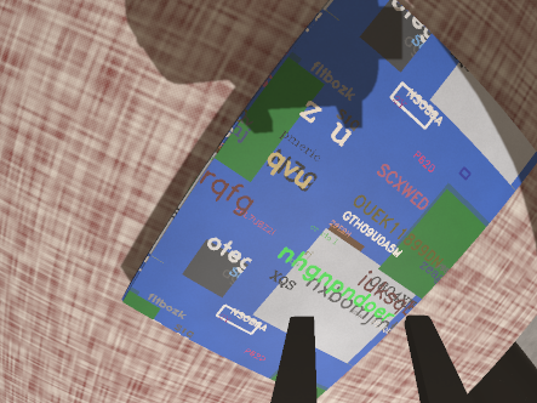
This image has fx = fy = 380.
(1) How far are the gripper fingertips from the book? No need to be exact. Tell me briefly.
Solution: roughly 7 cm
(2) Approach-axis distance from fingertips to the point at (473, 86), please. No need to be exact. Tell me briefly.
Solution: 8 cm.
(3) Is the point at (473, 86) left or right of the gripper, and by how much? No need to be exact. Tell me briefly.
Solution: 6 cm to the right or so.
